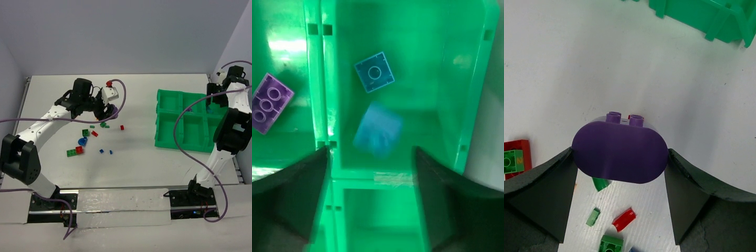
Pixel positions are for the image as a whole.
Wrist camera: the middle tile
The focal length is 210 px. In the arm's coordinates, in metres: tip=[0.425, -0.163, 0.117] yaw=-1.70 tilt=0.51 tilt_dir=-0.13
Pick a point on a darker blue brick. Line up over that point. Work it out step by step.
Darker blue brick: pixel (374, 72)
Where the gripper would land: (372, 125)
Gap right in the image ≈ 0.001 m
Gap up in the image ≈ 0.046 m
Image right, in the arm's axes = (cos(yaw), sin(yaw)) = (cos(-1.70), sin(-1.70)) = (-0.129, -0.992)
Image up, in the arm's axes = (-sin(yaw), cos(yaw)) = (0.992, -0.129)
Move = gap right × image right + gap up × image up = 0.001 × (-0.129, -0.992) + 0.046 × (0.992, -0.129) = (0.046, -0.007) m
Goal = tip + move = (0.425, -0.163) + (0.046, -0.007) = (0.471, -0.170) m
Length of the move = √(0.046² + (-0.007)²) = 0.047 m
Lined up already (within 0.02 m)? 0.047 ≥ 0.02, so no
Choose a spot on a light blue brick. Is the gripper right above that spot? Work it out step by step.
Light blue brick: pixel (378, 130)
Where the gripper would land: (372, 125)
Gap right in the image ≈ 0.006 m
Gap up in the image ≈ -0.005 m
Image right, in the arm's axes = (cos(yaw), sin(yaw)) = (cos(-1.70), sin(-1.70)) = (-0.129, -0.992)
Image up, in the arm's axes = (-sin(yaw), cos(yaw)) = (0.992, -0.129)
Move = gap right × image right + gap up × image up = 0.006 × (-0.129, -0.992) + (-0.005) × (0.992, -0.129) = (-0.006, -0.005) m
Goal = tip + move = (0.425, -0.163) + (-0.006, -0.005) = (0.419, -0.168) m
Length of the move = √((-0.006)² + (-0.005)²) = 0.008 m
Lined up (within 0.02 m)? 0.008 < 0.02, so yes
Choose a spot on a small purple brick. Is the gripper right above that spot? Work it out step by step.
Small purple brick: pixel (267, 103)
Where the gripper would land: (372, 125)
Gap right in the image ≈ -0.114 m
Gap up in the image ≈ 0.014 m
Image right, in the arm's axes = (cos(yaw), sin(yaw)) = (cos(-1.70), sin(-1.70)) = (-0.129, -0.992)
Image up, in the arm's axes = (-sin(yaw), cos(yaw)) = (0.992, -0.129)
Move = gap right × image right + gap up × image up = -0.114 × (-0.129, -0.992) + 0.014 × (0.992, -0.129) = (0.029, 0.111) m
Goal = tip + move = (0.425, -0.163) + (0.029, 0.111) = (0.454, -0.052) m
Length of the move = √(0.029² + 0.111²) = 0.115 m
Lined up (within 0.02 m)? 0.115 ≥ 0.02, so no
